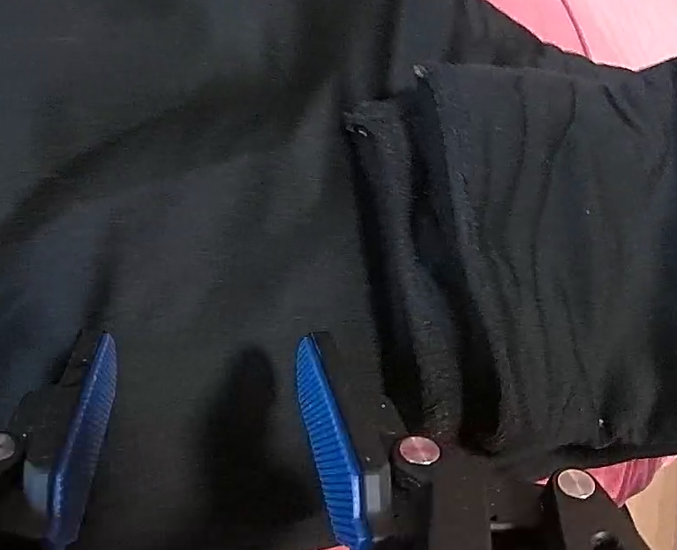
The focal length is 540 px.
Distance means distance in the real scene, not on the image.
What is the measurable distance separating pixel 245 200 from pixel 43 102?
0.190ft

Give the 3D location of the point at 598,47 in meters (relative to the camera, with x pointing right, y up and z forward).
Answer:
(0.209, 0.160, 0.357)

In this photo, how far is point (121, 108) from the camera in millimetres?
122

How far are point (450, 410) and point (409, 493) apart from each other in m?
0.079

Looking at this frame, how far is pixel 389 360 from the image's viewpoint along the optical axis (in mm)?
157

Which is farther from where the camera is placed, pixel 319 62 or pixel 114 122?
pixel 319 62

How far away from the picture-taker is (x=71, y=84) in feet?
0.378

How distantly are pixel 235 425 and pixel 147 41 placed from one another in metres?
0.102

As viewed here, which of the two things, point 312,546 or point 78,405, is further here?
point 312,546

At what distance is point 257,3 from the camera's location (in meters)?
0.151

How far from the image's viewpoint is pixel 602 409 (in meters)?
0.182

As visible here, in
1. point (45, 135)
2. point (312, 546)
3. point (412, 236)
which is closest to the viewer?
point (45, 135)

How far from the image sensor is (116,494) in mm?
110

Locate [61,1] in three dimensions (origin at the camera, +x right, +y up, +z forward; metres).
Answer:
(-0.070, 0.072, 0.116)

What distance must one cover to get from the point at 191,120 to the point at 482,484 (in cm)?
11.1

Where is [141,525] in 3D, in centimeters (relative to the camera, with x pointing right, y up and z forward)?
(-4.2, -6.0, 11.2)

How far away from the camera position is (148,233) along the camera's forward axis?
0.125m

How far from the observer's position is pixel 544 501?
7.8cm

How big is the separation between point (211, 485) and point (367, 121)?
4.34 inches

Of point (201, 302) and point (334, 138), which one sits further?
point (334, 138)

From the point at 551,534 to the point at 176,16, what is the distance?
0.488 ft

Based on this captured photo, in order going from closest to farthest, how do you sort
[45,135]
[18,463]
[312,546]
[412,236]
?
[18,463]
[45,135]
[312,546]
[412,236]

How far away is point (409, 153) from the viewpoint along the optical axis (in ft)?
0.528
